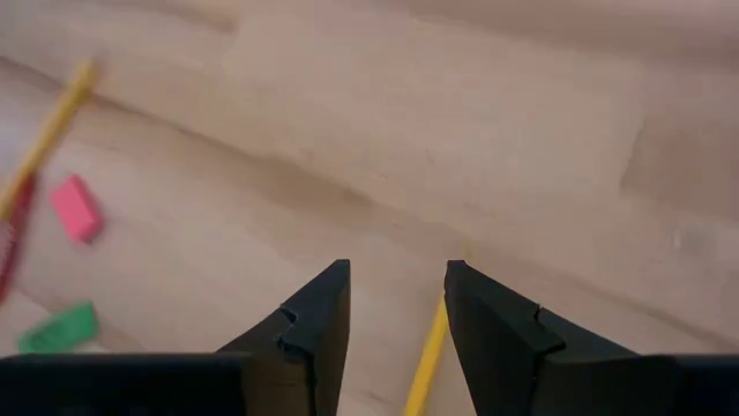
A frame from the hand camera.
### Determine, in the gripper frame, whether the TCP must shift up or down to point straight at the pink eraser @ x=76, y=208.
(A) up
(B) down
B

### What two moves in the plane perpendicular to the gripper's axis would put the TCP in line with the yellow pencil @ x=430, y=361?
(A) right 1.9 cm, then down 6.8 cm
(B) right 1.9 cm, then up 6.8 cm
A

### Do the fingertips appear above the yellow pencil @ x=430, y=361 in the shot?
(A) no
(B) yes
B

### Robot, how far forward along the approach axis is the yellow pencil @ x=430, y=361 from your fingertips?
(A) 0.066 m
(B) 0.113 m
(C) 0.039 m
C

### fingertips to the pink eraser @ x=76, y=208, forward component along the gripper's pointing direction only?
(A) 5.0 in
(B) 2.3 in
A

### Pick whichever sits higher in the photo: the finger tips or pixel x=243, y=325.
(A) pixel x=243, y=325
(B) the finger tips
B

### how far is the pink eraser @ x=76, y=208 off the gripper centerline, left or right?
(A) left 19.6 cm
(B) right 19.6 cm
A

